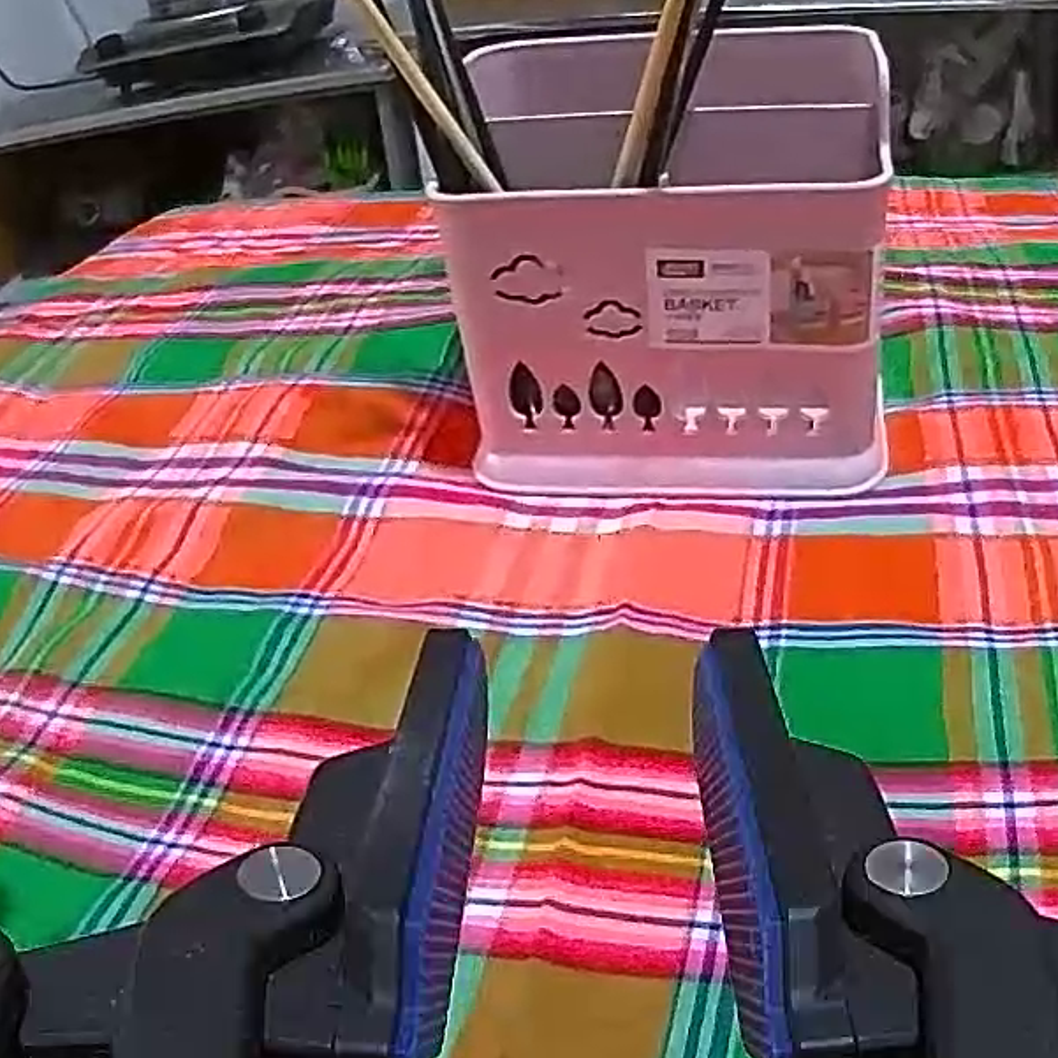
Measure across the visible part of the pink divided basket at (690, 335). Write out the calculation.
Actual size ~ 13.9 cm
Opposite edges: (444, 259), (879, 259)
Size in pixels = 879 - 444 = 435 px
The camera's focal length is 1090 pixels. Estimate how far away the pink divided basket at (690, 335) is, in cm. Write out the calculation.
Distance from the camera = focal length * actual size / size in pixels = 1090 * 13.9 / 435 = 34.8 cm
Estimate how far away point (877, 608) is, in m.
0.304
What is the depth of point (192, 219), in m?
0.760
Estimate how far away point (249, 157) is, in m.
1.507
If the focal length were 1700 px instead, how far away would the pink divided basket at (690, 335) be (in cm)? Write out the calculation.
Distance from the camera = focal length * actual size / size in pixels = 1700 * 13.9 / 435 = 54.3 cm
